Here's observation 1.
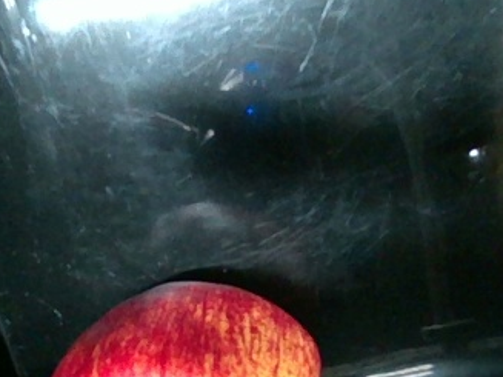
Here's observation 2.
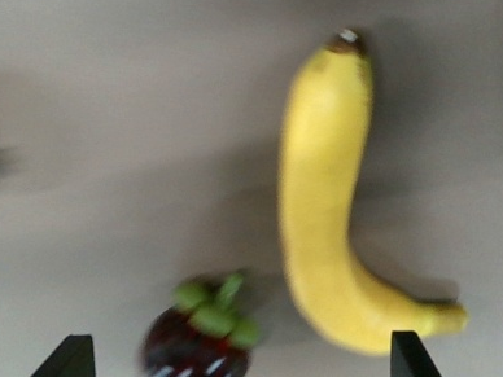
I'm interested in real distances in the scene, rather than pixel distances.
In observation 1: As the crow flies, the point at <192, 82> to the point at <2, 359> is 10 cm.
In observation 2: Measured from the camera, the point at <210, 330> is 28 cm away.
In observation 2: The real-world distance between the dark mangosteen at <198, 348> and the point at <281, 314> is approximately 6 cm.
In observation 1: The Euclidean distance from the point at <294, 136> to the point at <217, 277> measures 5 cm.
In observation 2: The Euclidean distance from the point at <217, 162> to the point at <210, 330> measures 9 cm.
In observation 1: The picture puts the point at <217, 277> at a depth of 17 cm.
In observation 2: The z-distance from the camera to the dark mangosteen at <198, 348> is 27 cm.
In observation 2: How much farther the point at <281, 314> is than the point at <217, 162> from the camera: 6 cm.
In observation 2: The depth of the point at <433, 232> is 27 cm.
